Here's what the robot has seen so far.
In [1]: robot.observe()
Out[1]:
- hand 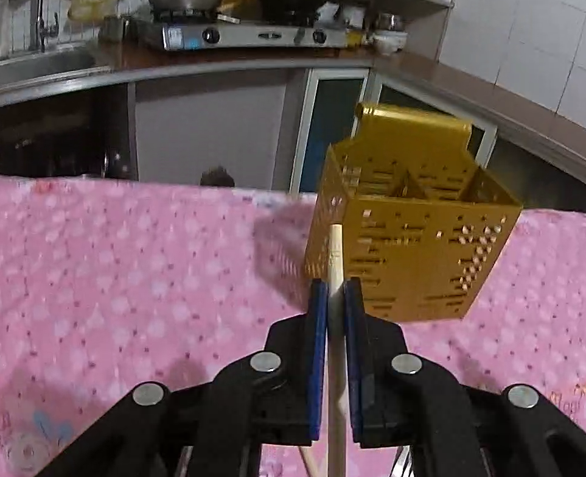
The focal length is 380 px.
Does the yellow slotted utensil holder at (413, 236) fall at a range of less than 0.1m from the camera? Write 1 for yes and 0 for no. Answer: 0
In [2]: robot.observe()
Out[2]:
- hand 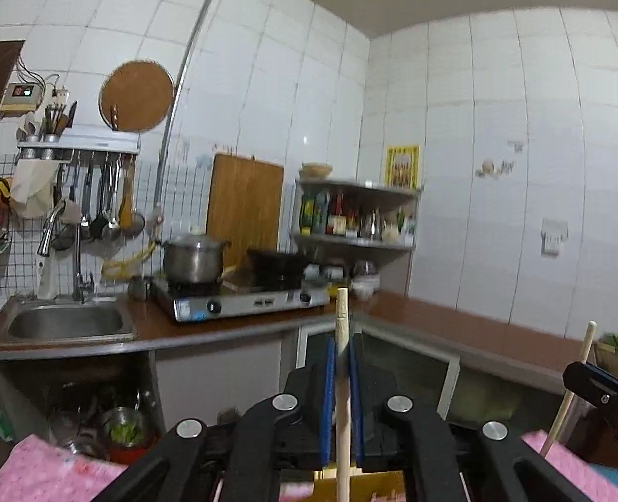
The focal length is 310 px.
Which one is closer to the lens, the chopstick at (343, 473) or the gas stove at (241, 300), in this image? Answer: Closer: the chopstick
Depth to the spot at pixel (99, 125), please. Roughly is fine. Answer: Approximately 1.04m.
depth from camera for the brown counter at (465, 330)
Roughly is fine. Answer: 1.18m.
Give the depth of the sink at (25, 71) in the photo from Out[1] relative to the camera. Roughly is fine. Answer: Somewhere near 0.75m.
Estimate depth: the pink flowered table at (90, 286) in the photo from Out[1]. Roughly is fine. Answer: Its depth is about 0.30m.
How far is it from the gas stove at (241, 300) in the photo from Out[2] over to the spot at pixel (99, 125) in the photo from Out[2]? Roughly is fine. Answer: That's roughly 1.01m.
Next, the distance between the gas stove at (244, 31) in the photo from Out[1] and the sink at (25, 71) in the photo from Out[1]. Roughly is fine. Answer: Roughly 0.66m in a straight line.
